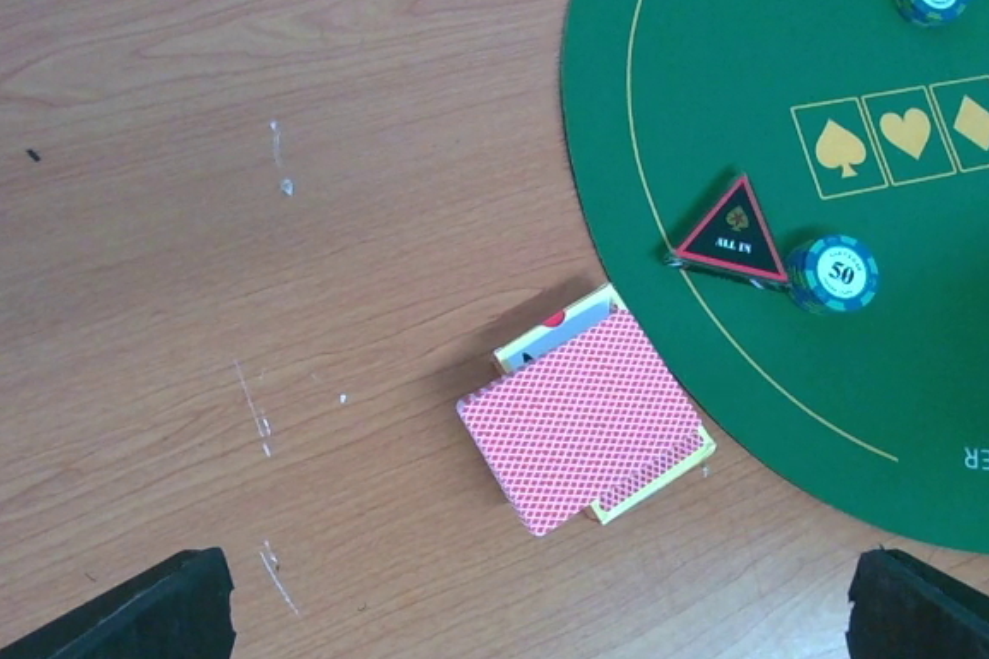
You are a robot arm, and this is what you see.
- width (the red-backed card deck): 0.091 meters
